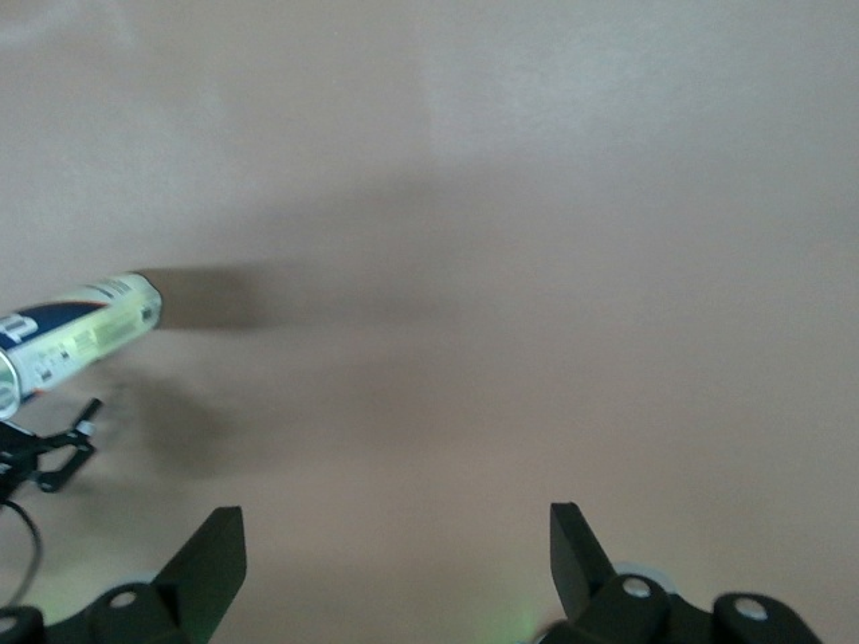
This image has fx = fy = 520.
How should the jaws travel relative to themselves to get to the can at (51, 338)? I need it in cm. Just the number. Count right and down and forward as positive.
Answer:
(-31.6, -1.4, +28.7)
